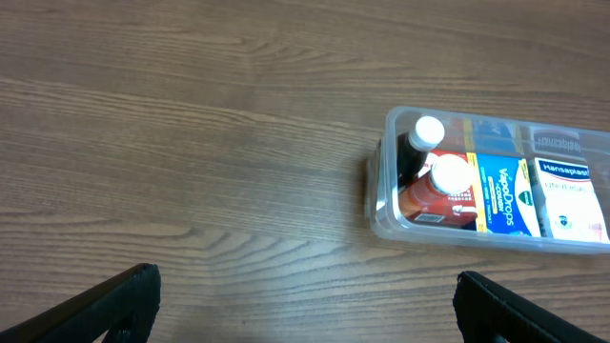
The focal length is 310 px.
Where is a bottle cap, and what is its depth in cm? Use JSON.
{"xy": [426, 134], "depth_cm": 29.7}
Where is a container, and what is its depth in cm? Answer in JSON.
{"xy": [477, 133], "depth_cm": 35.3}
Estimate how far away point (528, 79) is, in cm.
50.1
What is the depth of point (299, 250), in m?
0.356
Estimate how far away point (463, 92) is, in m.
0.472
